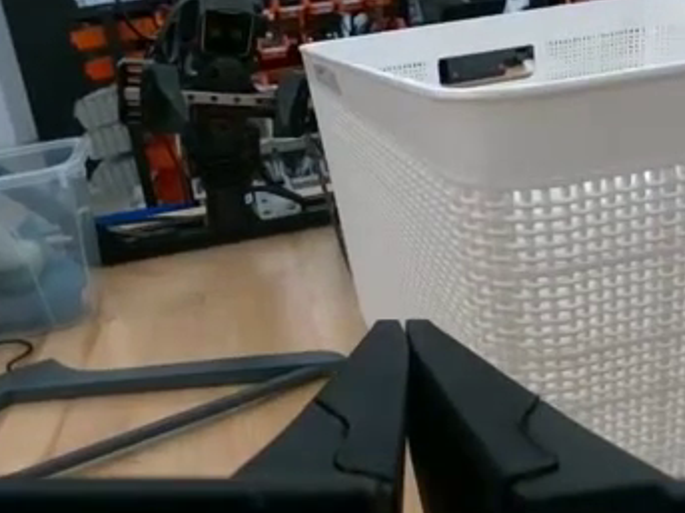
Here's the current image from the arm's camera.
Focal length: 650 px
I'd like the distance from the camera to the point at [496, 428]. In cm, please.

6.7

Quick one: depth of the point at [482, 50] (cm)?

50.5

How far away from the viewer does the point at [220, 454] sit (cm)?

38.6

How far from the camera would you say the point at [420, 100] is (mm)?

180

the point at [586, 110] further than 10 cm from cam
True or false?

True

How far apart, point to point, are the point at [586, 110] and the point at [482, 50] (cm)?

38.0

